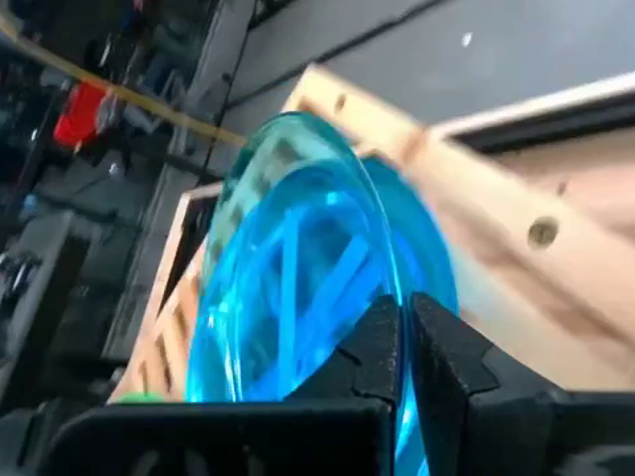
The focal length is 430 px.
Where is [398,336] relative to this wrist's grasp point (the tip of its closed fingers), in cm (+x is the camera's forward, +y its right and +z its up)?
(-2.7, -0.7, 0.0)

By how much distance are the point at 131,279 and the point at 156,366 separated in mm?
3603

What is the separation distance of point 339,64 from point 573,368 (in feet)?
8.289

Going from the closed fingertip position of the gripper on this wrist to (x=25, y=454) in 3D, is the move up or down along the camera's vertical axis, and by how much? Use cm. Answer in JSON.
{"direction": "down", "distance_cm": 23.6}

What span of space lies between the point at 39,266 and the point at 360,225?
0.974m

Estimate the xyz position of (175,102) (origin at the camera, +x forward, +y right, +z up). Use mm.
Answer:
(3572, -1120, 1082)

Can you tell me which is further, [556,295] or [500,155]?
[500,155]

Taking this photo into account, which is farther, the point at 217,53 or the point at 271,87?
the point at 217,53

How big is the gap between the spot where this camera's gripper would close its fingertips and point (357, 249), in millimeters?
45

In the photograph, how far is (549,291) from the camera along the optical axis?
11.9 cm

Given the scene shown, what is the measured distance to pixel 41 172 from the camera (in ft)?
11.282

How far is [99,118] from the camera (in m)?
2.494

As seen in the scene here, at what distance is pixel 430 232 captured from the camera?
136mm

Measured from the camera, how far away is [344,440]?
3.6 cm

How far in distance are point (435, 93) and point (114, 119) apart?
5.825 ft

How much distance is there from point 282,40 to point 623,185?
320.8 cm

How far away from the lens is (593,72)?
1.228 m

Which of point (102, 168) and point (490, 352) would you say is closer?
point (490, 352)

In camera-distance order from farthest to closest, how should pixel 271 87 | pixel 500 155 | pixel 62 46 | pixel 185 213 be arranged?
pixel 271 87
pixel 62 46
pixel 185 213
pixel 500 155

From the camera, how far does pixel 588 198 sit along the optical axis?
28.2cm

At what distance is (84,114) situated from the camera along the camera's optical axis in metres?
2.587

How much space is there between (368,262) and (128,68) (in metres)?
2.728

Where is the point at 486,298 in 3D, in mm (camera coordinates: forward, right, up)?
(134, 55, -19)

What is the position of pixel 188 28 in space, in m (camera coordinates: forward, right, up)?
(3.799, -1.086, 1.789)

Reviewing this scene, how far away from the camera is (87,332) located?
3.483m

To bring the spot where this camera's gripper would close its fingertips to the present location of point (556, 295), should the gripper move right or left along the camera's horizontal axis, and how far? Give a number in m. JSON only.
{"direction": "right", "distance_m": 0.046}

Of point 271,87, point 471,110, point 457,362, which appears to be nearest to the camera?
point 457,362
